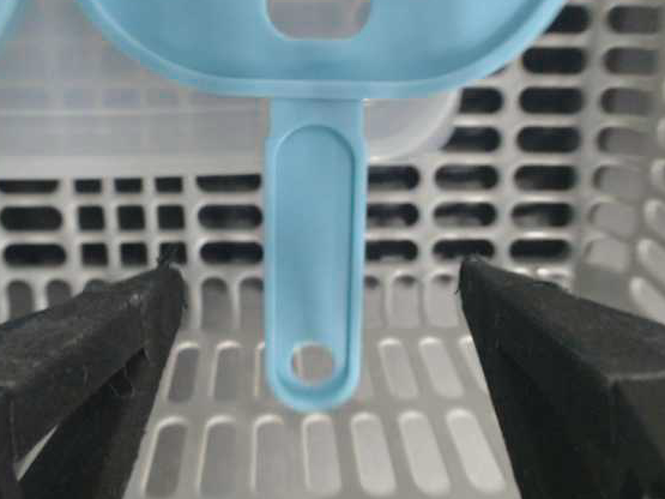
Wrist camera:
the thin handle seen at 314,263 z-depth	7.7 inches
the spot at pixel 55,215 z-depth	10.9 inches
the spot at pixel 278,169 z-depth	7.4 inches
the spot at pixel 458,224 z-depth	11.2 inches
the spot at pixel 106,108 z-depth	7.5 inches
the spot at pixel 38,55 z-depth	7.4 inches
